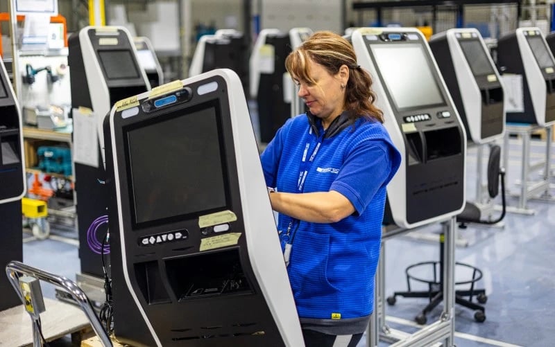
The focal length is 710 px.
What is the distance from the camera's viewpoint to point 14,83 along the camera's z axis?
4055mm

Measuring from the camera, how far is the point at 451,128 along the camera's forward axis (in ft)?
11.4

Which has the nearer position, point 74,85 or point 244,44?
point 74,85

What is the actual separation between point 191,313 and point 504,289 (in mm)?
3388

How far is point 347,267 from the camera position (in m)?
2.01

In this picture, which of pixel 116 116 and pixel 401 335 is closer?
pixel 116 116

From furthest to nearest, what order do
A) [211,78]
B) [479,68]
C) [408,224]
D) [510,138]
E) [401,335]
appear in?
[510,138] > [479,68] > [401,335] > [408,224] > [211,78]

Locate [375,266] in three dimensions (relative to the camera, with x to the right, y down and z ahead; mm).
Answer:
(288, 273, 2090)

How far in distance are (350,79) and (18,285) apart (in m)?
1.18

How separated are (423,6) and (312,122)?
356 inches

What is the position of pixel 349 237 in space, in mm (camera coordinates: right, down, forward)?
(203, 182, 2008)

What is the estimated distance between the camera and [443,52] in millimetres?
5211

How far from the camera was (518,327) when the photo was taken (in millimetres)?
4125

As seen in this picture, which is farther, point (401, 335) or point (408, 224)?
point (401, 335)

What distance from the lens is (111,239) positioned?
6.26 ft

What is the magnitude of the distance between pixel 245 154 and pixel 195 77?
24cm

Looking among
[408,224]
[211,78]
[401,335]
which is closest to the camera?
[211,78]

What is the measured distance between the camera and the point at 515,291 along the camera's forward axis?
15.4 ft

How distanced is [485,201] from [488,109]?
1.63 meters

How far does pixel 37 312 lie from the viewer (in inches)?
81.4

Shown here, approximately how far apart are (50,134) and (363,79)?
14.1 feet

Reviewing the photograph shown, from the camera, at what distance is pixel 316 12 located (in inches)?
666

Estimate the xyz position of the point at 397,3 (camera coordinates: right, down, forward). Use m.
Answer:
(1.83, -2.58, 10.80)
